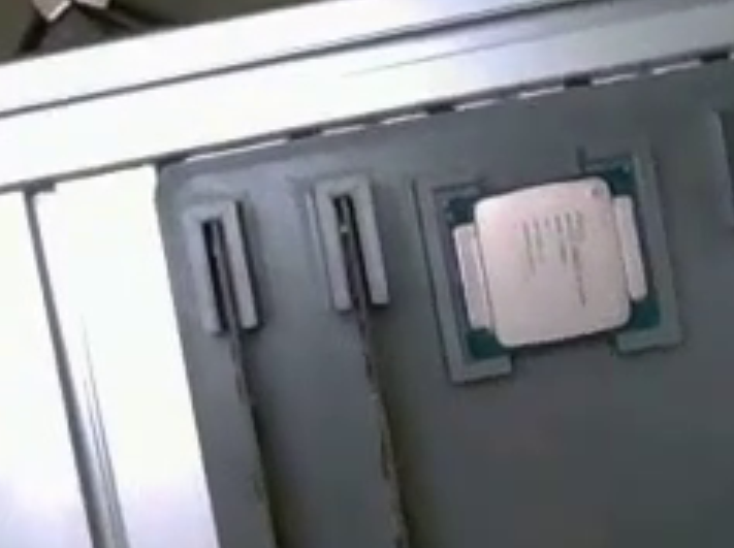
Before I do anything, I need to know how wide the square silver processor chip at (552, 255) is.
4.9 cm
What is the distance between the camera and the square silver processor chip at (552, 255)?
33.0 cm
